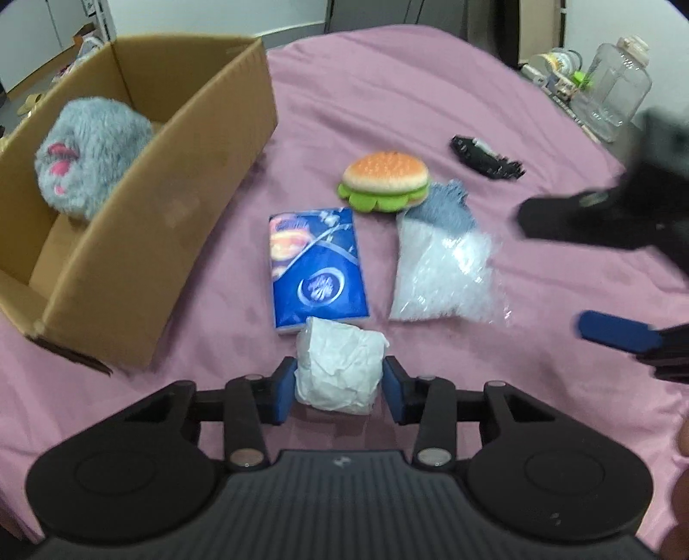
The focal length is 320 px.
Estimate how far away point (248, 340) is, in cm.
17.0
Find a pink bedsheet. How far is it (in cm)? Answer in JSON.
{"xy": [431, 99], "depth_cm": 26.8}
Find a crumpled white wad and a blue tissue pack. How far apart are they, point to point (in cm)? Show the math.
Crumpled white wad: at (340, 371), depth: about 13.0 cm
Blue tissue pack: at (317, 269), depth: about 17.0 cm
Difference across the image: about 4.6 cm
Depth difference = 17.0 - 13.0 = 4.0 cm
Distance = sqrt(difference across the image^2 + depth difference^2) = sqrt(4.6^2 + 4.0^2) = 6.1 cm
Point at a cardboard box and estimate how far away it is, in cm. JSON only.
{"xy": [181, 207], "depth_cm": 14.2}
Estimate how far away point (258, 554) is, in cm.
3.5
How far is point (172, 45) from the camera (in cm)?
15.5
